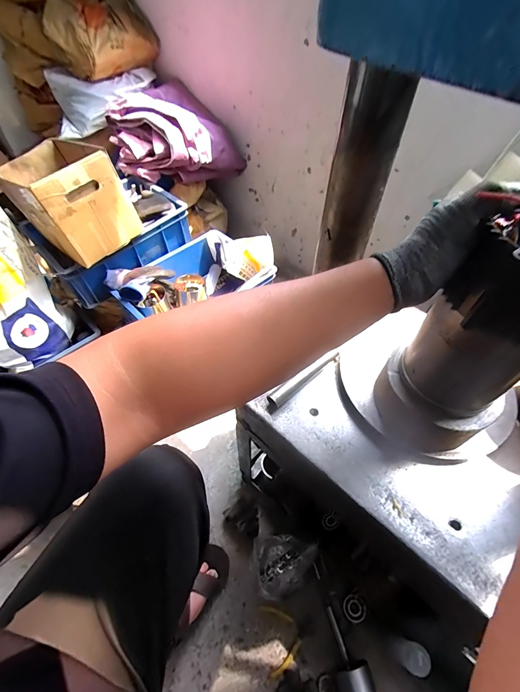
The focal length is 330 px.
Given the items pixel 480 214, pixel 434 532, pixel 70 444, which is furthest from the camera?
pixel 434 532

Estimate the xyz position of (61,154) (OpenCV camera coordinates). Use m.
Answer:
(-0.524, -0.504, 0.858)

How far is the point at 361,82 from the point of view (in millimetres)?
285

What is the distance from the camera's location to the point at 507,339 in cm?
29.6

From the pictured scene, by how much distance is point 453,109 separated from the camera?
2.472ft

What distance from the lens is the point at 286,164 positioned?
1.150 metres

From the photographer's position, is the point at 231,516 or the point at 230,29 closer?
the point at 231,516

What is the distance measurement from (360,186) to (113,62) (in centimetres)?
126.6

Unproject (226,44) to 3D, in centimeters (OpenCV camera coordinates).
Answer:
(-10.5, -95.6, 102.9)

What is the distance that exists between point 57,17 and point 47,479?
5.225 feet

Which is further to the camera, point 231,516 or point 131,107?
point 131,107

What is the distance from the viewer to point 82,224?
76.9 cm

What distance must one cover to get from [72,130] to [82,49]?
0.799ft

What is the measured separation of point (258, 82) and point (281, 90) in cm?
8.8

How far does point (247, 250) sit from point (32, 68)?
3.564 ft

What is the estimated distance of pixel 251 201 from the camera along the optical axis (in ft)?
4.403

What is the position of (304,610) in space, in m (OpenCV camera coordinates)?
(0.096, 0.579, 0.711)

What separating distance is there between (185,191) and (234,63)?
1.373 feet

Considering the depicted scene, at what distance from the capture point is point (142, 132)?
1.028 metres

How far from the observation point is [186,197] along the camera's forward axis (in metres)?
1.157

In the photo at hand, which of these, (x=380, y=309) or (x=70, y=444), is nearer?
(x=70, y=444)

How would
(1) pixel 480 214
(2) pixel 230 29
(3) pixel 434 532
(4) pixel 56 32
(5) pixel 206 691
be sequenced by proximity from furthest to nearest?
(4) pixel 56 32 → (2) pixel 230 29 → (5) pixel 206 691 → (3) pixel 434 532 → (1) pixel 480 214

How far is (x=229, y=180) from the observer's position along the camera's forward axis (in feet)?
4.121
